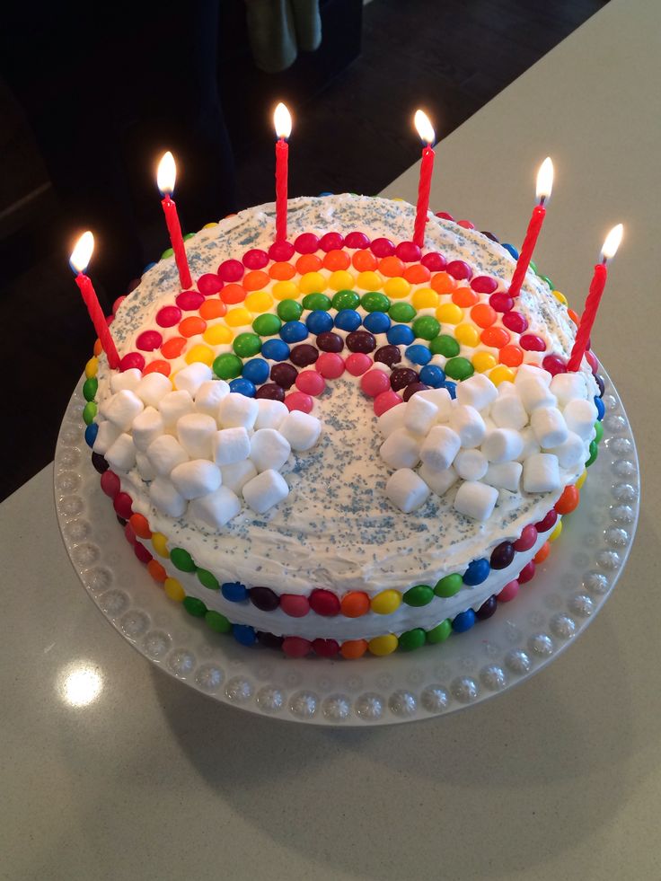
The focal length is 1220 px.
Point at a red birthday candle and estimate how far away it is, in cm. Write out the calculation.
Location: (594, 297)
Opposite edges: (572, 369), (619, 224)
Span in pixels = sqrt((619 - 572)**2 + (369 - 224)**2) = 152 px
Actual span ~ 6.7 cm
Depth = focal length * actual span / span in pixels = 1220 * 6.7 / 152 = 53.8 cm
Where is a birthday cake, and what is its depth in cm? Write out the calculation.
Location: (342, 428)
Opposite edges: (87, 432), (597, 421)
Span in pixels = sqrt((597 - 87)**2 + (432 - 421)**2) = 510 px
Actual span ~ 22.9 cm
Depth = focal length * actual span / span in pixels = 1220 * 22.9 / 510 = 54.8 cm
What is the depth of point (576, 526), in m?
0.596
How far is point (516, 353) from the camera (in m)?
0.566
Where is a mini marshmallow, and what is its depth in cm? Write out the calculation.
Location: (215, 507)
Opposite edges: (189, 515), (240, 500)
Span in pixels = sqrt((240 - 189)**2 + (515 - 500)**2) = 53 px
Actual span ~ 2.2 cm
Depth = focal length * actual span / span in pixels = 1220 * 2.2 / 53 = 50.6 cm
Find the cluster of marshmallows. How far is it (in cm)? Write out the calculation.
Location: (201, 442)
Opposite edges: (101, 417), (311, 447)
Span in pixels = sqrt((311 - 101)**2 + (447 - 417)**2) = 212 px
Actual span ~ 9.2 cm
Depth = focal length * actual span / span in pixels = 1220 * 9.2 / 212 = 52.9 cm
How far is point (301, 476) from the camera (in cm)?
53.7
